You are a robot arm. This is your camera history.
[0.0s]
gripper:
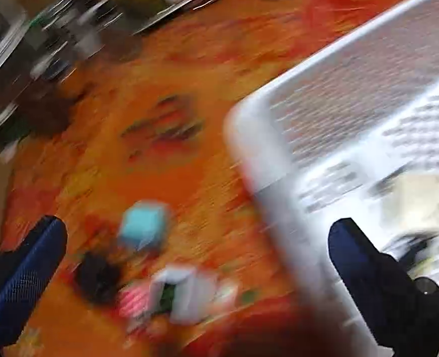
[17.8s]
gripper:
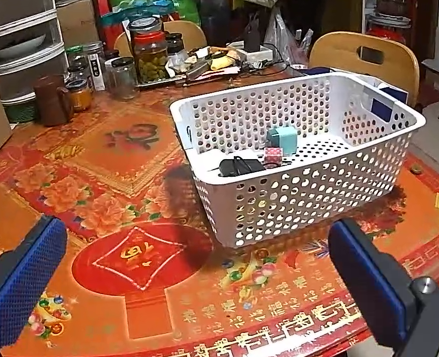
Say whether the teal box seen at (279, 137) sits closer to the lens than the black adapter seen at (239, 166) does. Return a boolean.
False
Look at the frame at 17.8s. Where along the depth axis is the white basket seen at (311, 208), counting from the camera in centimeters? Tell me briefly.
35.8 centimetres from the camera.
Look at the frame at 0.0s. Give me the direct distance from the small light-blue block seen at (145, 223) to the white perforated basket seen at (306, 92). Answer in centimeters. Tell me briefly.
Approximately 20.6 centimetres.
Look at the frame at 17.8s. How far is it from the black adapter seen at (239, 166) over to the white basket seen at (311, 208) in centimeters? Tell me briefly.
Around 11.6 centimetres.
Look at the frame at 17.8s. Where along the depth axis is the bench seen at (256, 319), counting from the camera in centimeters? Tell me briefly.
30.6 centimetres from the camera.
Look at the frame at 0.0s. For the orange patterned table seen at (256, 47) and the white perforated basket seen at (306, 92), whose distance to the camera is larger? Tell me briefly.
That's the orange patterned table.
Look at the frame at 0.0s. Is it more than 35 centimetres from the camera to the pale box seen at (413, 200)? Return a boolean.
False
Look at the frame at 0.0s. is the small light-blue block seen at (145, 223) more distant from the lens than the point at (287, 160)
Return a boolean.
True
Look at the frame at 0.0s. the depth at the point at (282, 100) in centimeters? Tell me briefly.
Its depth is about 20.4 centimetres.
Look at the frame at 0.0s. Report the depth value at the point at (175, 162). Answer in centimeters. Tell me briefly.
It's about 38.0 centimetres away.
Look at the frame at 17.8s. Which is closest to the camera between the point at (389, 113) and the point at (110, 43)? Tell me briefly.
It looks like the point at (389, 113) is nearer.
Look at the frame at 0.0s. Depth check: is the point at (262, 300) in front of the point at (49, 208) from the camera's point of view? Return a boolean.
True
